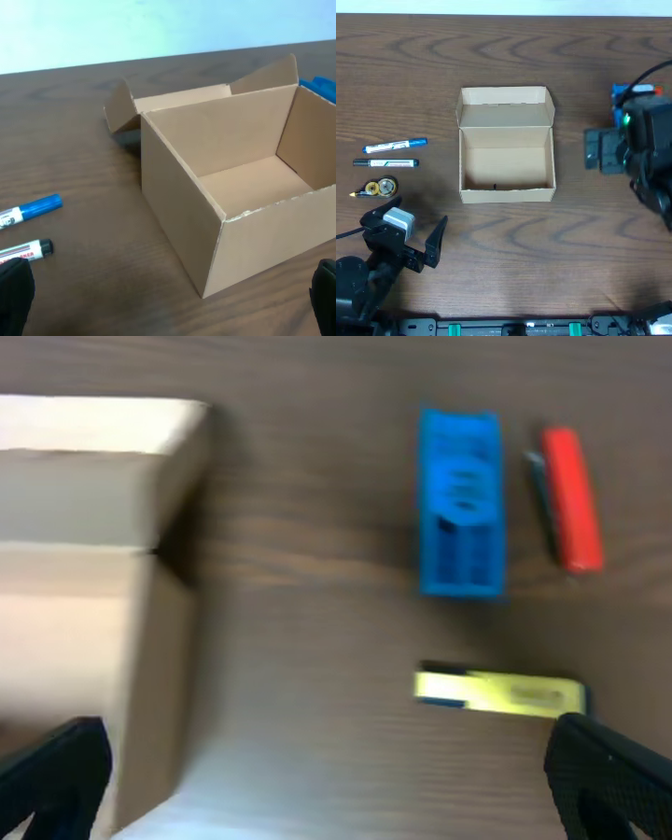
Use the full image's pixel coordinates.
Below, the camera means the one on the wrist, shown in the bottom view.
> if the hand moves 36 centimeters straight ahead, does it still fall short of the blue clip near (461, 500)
no
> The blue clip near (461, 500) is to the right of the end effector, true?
yes
